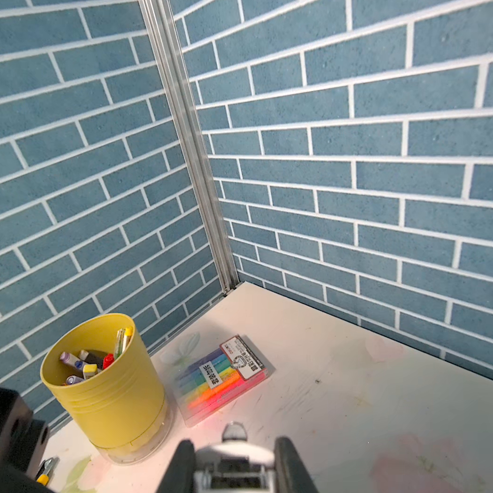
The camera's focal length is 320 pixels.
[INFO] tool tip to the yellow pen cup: 325 mm
